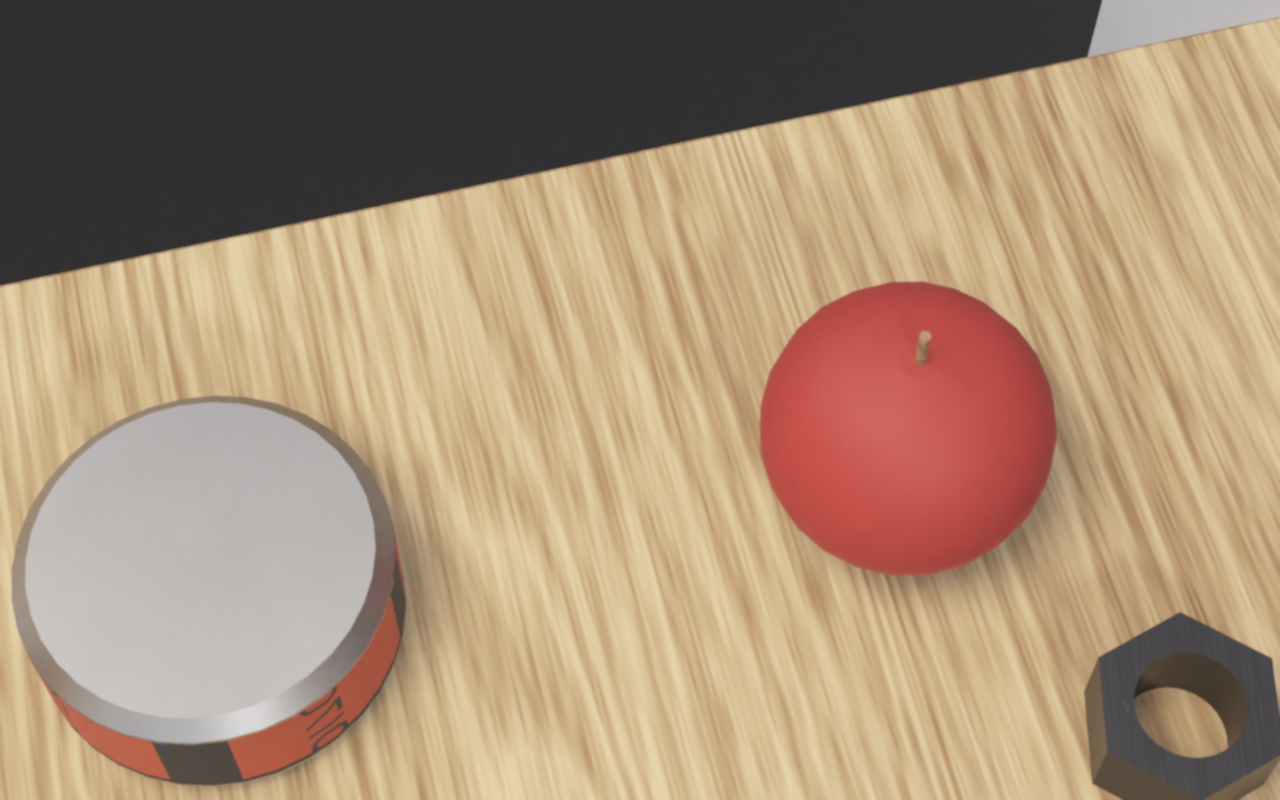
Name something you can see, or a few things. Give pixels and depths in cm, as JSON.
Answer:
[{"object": "nut", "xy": [1201, 674], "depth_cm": 53.4}]

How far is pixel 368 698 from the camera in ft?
1.755

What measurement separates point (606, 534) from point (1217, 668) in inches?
5.66

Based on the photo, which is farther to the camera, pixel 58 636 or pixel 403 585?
pixel 403 585

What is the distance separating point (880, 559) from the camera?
20.77 inches

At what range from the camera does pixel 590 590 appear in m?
0.557

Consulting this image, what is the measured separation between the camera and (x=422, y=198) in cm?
61.2

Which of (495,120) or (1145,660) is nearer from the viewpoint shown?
(1145,660)

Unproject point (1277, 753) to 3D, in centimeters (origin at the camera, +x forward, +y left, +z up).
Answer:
(51.5, -13.8, -7.7)

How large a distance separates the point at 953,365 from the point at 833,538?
0.156 feet

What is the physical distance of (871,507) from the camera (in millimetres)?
516

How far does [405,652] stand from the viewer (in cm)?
54.9

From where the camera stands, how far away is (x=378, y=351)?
1.932 feet

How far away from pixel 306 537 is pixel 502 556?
55 mm

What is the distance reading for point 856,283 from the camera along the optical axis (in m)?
0.598

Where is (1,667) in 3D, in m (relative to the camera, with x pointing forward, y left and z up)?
(0.548, 0.147, -0.062)

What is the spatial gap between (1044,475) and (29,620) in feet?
0.740

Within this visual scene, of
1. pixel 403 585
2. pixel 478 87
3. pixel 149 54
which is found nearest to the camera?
pixel 403 585
